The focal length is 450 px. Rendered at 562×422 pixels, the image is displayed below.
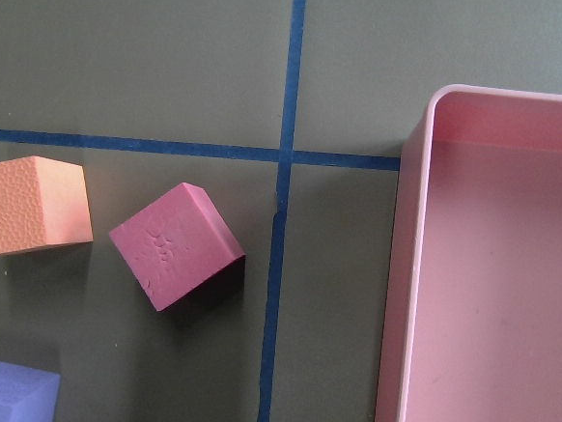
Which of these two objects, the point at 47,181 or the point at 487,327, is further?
the point at 487,327

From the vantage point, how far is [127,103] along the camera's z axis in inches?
13.84

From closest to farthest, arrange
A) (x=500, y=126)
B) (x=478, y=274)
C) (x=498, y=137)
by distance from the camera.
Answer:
(x=500, y=126) → (x=498, y=137) → (x=478, y=274)

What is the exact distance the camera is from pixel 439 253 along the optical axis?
1.096ft

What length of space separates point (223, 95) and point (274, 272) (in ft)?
0.471

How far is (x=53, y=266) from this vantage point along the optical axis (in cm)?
35.4

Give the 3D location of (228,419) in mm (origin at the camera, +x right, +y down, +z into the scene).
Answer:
(-41, 161, 346)

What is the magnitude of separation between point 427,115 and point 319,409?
0.764 feet

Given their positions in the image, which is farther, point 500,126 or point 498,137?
point 498,137

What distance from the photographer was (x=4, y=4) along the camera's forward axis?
14.09 inches

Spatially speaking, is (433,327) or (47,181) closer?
(47,181)

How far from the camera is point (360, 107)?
1.118 feet

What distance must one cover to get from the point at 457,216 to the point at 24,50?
36.4 centimetres

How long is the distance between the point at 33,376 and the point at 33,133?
0.189 metres

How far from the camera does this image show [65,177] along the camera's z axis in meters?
0.327

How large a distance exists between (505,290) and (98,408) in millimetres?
325

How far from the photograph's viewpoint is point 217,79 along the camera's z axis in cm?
34.7

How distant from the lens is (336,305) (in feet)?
1.120

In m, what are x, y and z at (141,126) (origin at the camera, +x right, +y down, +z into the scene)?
(-0.110, -0.067, 0.351)

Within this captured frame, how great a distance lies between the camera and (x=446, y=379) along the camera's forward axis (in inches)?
13.12

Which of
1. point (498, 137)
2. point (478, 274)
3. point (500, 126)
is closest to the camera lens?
point (500, 126)

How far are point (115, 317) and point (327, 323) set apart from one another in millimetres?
166

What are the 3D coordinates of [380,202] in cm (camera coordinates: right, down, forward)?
(7.6, -0.7, 34.0)
